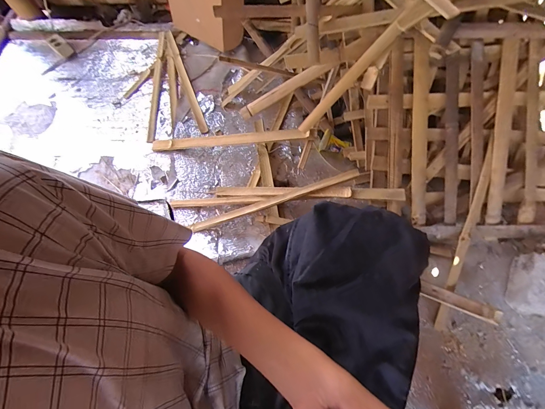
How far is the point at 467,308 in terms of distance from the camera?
2.029ft

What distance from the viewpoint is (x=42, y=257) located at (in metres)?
0.185

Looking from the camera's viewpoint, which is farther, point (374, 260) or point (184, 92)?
point (184, 92)

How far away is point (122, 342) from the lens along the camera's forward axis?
225 mm

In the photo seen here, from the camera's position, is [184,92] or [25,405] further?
[184,92]

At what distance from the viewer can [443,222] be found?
698mm

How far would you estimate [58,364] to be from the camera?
17.7 centimetres

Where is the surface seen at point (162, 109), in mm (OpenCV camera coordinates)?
(-374, -324, 924)

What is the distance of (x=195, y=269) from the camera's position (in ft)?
1.312

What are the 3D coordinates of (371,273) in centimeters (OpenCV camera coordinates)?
(17.5, 12.1, 48.0)

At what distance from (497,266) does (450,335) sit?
222 millimetres

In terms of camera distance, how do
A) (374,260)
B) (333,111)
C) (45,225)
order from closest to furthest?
1. (45,225)
2. (374,260)
3. (333,111)

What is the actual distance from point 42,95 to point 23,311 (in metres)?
1.135

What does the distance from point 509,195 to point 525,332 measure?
329 millimetres

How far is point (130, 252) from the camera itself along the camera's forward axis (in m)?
0.282

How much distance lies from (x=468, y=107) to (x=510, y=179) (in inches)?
8.45

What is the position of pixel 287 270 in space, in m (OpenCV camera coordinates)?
(0.029, 0.130, 0.535)

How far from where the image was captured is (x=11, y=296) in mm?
169

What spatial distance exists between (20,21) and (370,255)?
1395 mm

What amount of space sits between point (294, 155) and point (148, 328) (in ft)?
2.202

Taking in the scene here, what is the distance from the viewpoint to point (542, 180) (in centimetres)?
69.7

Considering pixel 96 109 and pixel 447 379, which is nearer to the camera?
pixel 447 379

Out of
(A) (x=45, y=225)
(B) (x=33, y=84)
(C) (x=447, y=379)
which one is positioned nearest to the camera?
(A) (x=45, y=225)
